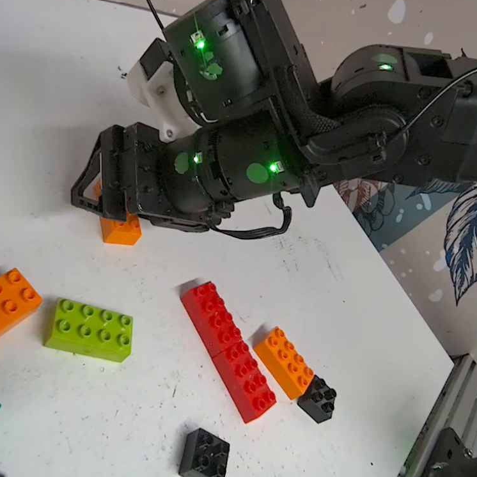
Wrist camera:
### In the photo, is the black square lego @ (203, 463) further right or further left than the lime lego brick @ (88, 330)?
Right

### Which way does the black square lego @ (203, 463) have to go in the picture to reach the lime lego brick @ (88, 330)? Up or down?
Up

